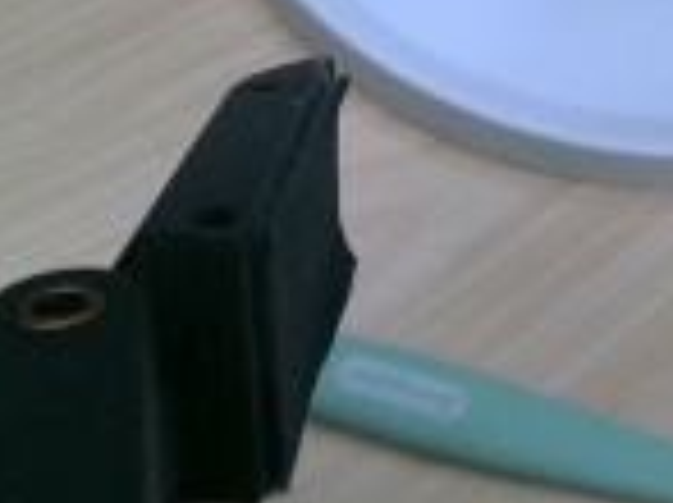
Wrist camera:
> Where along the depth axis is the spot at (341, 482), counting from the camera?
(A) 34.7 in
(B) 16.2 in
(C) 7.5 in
(C)
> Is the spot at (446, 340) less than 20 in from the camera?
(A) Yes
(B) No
(A)
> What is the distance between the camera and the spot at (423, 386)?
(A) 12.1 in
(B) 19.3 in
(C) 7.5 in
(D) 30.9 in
(C)
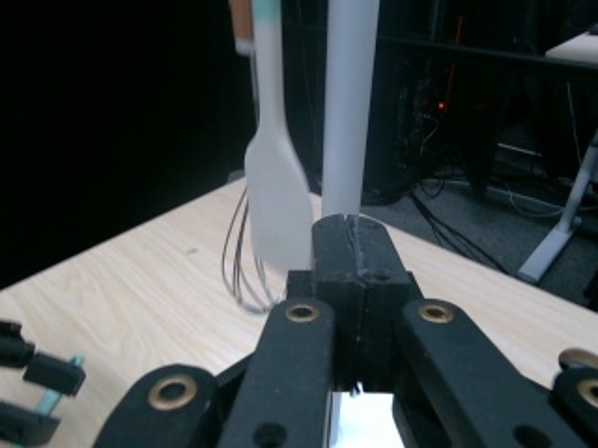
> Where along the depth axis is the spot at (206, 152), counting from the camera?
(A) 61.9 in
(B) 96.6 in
(A)
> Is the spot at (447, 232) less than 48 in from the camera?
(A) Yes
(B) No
(B)
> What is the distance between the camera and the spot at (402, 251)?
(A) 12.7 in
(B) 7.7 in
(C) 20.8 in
(C)
